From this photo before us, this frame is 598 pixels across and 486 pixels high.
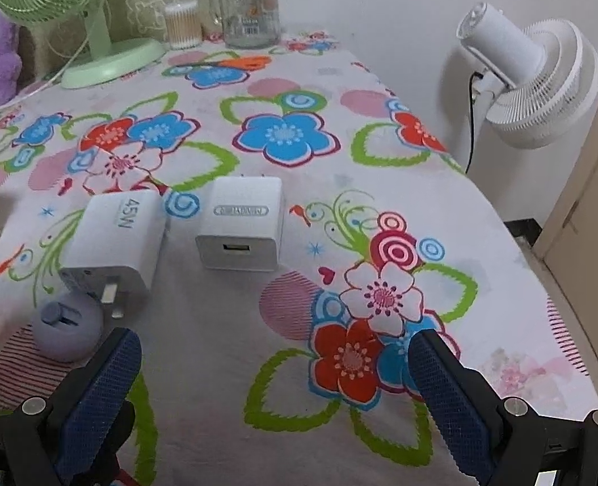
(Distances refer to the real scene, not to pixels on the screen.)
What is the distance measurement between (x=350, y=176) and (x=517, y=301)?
13.1 cm

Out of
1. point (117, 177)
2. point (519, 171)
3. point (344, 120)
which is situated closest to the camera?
point (117, 177)

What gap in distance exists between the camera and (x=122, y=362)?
0.09 metres

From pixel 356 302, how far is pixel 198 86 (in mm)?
298

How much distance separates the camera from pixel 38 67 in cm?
46.7

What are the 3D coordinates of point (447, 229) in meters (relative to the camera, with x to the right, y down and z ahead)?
(0.088, -0.008, 0.194)

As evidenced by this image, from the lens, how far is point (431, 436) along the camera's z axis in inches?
4.53

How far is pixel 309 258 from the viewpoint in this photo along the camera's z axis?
0.586 feet

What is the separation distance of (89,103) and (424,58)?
0.62 metres

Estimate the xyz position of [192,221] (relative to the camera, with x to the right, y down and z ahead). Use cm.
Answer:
(-6.1, -1.2, 19.6)

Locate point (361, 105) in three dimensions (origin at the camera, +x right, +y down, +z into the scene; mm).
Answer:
(59, -125, 301)

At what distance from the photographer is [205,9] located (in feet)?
1.60

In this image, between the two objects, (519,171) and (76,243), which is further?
(519,171)

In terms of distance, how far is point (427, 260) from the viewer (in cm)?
17.7

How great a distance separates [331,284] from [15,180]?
28.8 cm

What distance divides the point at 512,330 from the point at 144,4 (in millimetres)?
660

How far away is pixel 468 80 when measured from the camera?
0.67m

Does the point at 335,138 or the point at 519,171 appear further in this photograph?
the point at 519,171

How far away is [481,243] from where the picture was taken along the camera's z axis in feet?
0.61

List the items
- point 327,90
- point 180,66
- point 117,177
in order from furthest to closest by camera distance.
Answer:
point 180,66 > point 327,90 > point 117,177

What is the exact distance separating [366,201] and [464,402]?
149mm

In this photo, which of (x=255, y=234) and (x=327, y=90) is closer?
(x=255, y=234)

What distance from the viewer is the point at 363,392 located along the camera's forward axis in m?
0.13
